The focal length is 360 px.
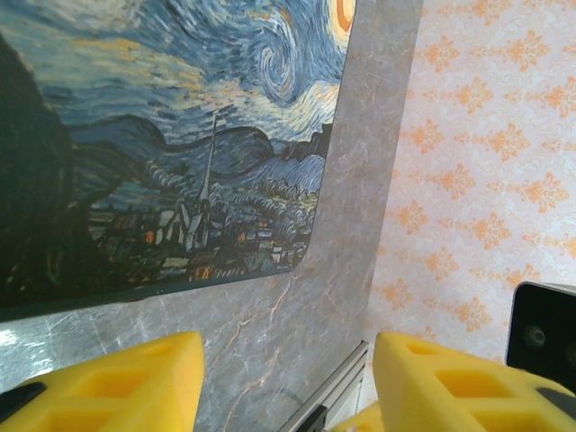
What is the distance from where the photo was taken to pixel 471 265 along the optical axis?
22.64 inches

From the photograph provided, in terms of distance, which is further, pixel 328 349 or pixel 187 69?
pixel 328 349

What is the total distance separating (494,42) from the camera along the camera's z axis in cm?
56.1

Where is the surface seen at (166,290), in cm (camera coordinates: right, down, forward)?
(-2.9, 1.8, 8.7)

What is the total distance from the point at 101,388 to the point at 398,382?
6.2 cm

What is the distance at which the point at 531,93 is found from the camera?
538 mm

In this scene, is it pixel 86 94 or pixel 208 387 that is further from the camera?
pixel 208 387

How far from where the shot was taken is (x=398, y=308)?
630 millimetres

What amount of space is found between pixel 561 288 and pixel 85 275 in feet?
0.541

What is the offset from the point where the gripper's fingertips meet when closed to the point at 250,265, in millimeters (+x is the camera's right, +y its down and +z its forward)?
(-12, -19, 23)

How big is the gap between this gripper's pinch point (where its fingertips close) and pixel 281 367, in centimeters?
26.6

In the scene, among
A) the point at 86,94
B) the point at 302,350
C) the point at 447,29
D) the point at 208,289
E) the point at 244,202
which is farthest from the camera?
the point at 447,29

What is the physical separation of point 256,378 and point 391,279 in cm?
40.1

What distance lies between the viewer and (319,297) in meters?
0.393

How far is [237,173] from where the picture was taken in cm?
10.2

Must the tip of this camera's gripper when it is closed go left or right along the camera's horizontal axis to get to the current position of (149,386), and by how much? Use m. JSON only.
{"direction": "left", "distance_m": 0.025}

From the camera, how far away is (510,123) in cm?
55.1

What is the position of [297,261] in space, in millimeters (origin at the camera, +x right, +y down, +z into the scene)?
(6, 19, 149)

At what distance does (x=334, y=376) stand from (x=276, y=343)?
0.230m

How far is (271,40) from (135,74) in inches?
1.95

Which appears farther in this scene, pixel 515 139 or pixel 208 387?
pixel 515 139

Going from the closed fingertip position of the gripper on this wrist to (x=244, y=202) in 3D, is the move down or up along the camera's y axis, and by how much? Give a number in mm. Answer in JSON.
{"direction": "up", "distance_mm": 39}

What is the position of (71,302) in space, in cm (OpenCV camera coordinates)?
(-4.0, 1.6, 6.6)

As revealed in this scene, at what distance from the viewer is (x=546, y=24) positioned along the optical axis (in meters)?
0.528

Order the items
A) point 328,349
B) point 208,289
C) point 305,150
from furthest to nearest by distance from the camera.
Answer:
point 328,349 → point 208,289 → point 305,150

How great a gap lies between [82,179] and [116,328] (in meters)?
0.126

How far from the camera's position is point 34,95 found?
5.4 centimetres
